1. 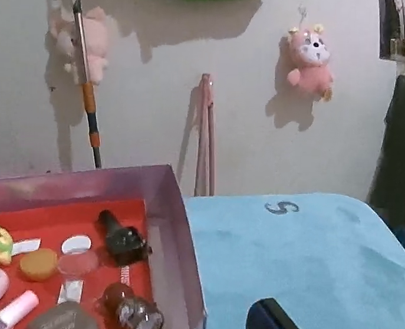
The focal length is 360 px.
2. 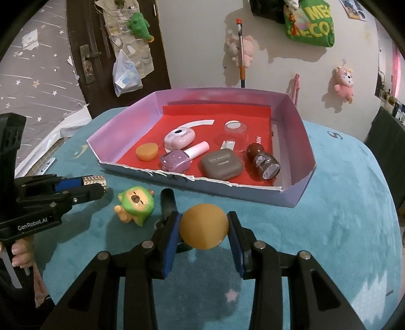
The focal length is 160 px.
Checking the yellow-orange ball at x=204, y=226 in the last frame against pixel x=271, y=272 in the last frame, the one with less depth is pixel x=271, y=272 in the last frame.
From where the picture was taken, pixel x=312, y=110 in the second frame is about 870mm away.
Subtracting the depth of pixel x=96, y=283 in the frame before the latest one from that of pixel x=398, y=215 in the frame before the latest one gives 971mm.
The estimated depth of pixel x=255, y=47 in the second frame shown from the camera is 738mm.
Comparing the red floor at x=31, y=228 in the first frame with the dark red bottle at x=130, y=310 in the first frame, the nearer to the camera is the dark red bottle.
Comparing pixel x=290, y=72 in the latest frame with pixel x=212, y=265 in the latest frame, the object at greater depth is pixel x=290, y=72 in the latest frame.
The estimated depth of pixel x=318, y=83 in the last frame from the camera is 706mm.
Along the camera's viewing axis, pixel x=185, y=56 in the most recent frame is 982mm out.
